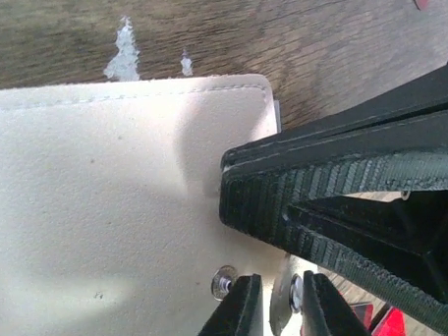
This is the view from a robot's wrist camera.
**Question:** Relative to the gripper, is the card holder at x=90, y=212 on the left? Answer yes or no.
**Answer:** yes

